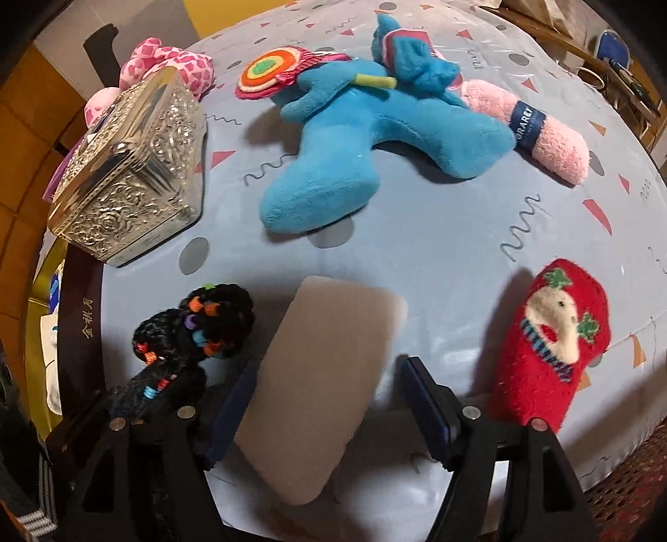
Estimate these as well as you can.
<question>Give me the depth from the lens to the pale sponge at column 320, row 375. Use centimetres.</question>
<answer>12.3 cm.</answer>
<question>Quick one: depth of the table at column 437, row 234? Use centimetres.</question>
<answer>Roughly 13.7 cm.</answer>
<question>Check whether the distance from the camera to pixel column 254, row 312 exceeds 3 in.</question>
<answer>Yes</answer>
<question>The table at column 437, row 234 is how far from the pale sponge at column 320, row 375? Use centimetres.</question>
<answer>10.2 cm</answer>
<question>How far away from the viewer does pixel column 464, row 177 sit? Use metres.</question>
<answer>It's about 0.138 m away.</answer>
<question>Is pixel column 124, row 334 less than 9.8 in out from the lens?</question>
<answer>Yes</answer>
